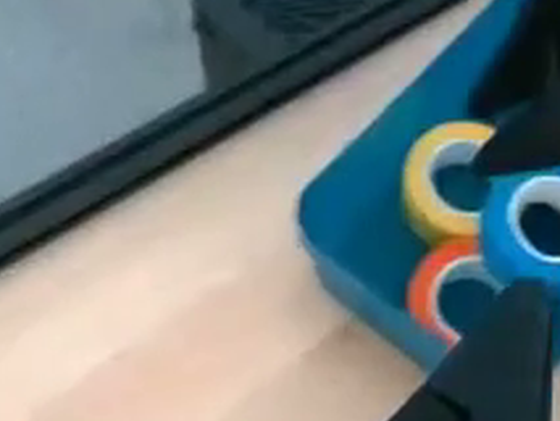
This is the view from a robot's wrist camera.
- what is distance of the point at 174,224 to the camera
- Roughly 428 mm.
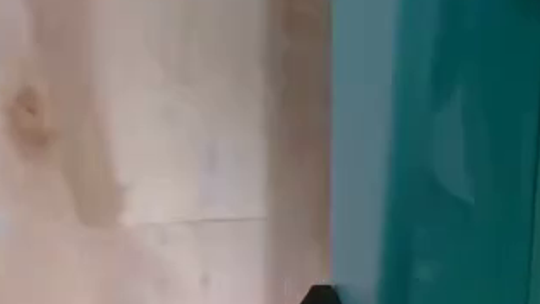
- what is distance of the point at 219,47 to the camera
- Roughly 128 mm.
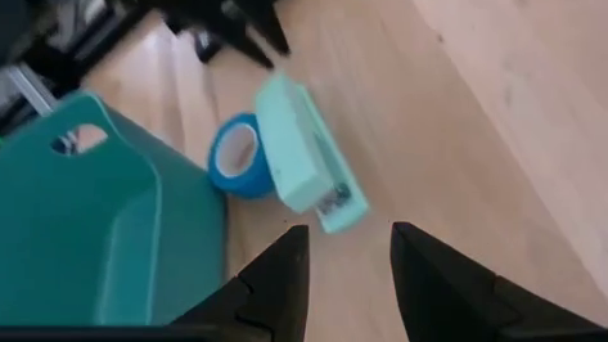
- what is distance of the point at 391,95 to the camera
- Roughly 278 mm.
